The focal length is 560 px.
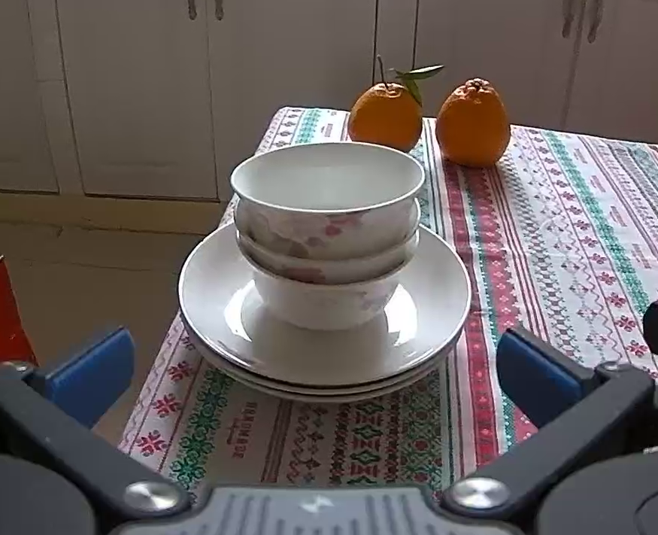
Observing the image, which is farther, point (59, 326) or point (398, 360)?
point (59, 326)

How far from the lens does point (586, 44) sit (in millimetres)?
1099

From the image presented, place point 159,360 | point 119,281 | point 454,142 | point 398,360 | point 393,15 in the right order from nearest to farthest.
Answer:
1. point 398,360
2. point 159,360
3. point 454,142
4. point 393,15
5. point 119,281

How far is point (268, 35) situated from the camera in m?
1.13

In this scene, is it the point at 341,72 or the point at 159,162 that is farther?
the point at 159,162

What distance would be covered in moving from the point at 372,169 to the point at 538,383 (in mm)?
237

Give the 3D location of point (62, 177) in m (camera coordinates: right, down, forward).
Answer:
(-0.705, -0.225, 1.354)

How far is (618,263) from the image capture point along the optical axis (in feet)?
1.48

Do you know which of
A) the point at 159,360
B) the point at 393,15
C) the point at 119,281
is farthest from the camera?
the point at 119,281

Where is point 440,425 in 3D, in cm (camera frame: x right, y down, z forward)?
(6.4, 9.3, 31.5)

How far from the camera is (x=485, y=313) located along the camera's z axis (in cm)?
39.6

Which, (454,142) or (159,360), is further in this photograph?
(454,142)

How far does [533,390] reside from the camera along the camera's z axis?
127mm

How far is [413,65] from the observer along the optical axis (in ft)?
3.81

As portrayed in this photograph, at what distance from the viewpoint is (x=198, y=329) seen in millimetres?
308

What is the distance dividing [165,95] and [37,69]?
13.60 inches

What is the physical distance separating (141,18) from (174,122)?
26.1 centimetres

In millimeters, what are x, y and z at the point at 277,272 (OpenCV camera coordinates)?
(-27, 3, 297)

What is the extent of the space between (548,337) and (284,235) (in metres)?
0.21

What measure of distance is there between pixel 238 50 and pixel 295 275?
997 millimetres

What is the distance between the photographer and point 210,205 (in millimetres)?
1390

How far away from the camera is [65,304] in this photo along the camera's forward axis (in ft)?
3.99

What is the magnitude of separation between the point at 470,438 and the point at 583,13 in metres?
1.10
